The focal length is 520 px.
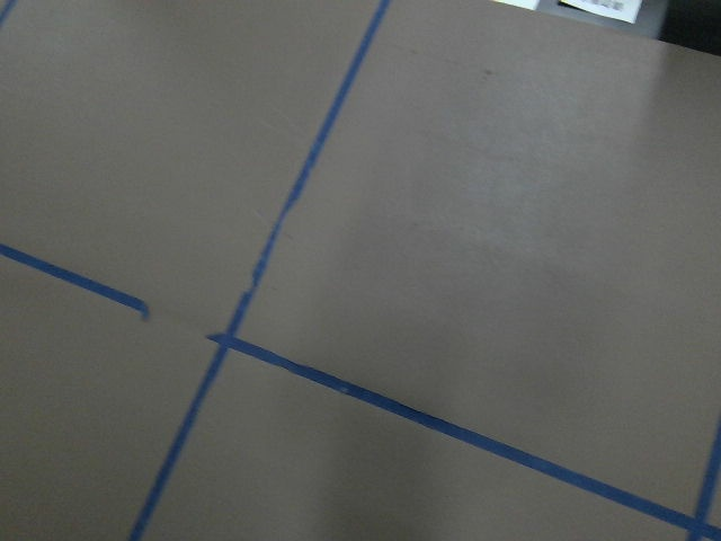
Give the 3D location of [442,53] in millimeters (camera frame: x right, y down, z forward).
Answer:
(78, -206, 496)

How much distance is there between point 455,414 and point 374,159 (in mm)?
231

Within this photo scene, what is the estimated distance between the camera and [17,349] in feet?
1.503

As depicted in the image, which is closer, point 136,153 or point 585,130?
point 585,130

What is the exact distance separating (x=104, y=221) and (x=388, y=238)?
10.32 inches

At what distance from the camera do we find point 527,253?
43.0 cm

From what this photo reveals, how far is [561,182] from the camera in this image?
0.441 metres

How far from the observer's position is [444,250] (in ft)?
1.445

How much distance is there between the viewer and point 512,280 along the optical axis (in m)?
0.428

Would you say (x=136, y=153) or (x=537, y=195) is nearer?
(x=537, y=195)

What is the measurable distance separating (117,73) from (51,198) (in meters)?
0.144

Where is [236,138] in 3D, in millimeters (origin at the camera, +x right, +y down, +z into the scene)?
(-118, -123, 491)

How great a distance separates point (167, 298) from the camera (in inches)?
17.88

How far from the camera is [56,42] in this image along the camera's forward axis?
0.545 meters

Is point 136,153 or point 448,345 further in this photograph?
point 136,153

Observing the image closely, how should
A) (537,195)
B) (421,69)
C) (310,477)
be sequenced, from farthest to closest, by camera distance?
(421,69) > (537,195) > (310,477)

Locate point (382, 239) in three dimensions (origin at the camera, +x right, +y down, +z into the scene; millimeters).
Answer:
(19, -25, 449)

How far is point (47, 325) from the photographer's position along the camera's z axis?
0.460 m

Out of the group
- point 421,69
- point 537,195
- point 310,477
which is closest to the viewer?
point 310,477

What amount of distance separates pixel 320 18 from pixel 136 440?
0.426 metres

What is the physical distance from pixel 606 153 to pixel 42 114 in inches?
21.12

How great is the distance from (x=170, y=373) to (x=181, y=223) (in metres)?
0.134

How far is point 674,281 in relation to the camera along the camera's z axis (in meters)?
0.411
